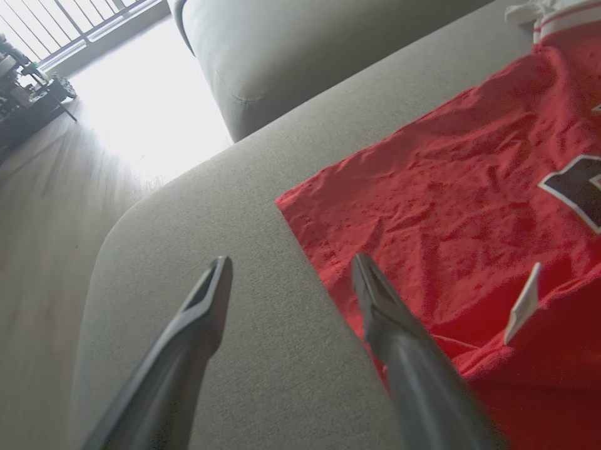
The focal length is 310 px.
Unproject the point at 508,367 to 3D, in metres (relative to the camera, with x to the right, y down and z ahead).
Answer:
(0.093, 0.064, 0.138)

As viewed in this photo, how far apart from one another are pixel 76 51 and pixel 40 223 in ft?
7.34

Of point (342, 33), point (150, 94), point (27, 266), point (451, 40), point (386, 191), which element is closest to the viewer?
point (386, 191)

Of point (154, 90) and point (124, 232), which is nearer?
point (124, 232)

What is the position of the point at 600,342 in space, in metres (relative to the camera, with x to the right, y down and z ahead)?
(0.135, 0.054, 0.137)

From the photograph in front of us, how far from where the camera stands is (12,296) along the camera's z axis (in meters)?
0.99

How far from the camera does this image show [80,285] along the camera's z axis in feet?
2.98

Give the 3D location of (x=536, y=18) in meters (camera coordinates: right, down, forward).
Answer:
(0.227, -0.199, 0.283)

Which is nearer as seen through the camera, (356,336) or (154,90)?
(356,336)

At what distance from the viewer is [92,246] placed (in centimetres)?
99.7

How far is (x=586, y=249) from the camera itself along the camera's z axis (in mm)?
160

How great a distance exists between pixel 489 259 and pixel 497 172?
0.219 ft

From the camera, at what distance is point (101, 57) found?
2523 millimetres

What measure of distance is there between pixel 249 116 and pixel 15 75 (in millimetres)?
2399

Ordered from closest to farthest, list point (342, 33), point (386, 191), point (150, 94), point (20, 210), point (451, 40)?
point (386, 191) → point (451, 40) → point (342, 33) → point (20, 210) → point (150, 94)

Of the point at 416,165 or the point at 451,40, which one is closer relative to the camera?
the point at 416,165

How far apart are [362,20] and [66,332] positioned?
1.05 meters

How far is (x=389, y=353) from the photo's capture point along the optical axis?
7.7 centimetres

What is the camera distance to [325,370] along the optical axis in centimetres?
18.0

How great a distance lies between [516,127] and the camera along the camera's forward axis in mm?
219

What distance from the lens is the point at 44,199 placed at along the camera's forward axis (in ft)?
4.33

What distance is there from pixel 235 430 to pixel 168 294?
12.7 centimetres

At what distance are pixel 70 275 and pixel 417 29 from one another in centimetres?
115.8
